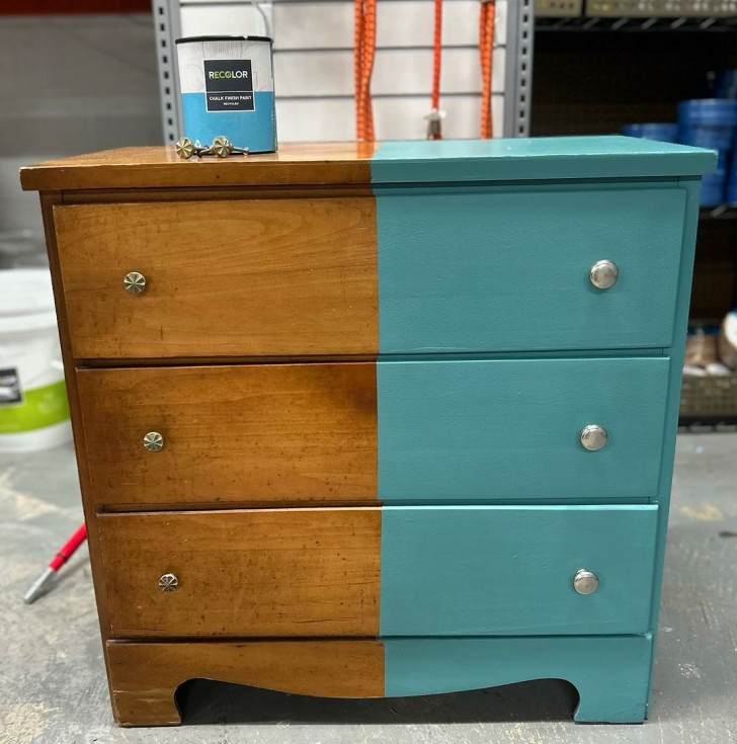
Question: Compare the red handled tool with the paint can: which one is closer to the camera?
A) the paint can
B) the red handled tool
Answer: A

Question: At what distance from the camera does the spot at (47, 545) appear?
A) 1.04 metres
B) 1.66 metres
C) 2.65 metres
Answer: B

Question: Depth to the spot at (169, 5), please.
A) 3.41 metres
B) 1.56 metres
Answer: B

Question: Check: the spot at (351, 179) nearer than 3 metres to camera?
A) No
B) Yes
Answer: B

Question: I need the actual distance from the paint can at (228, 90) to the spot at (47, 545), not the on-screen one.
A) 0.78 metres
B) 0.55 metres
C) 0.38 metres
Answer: A

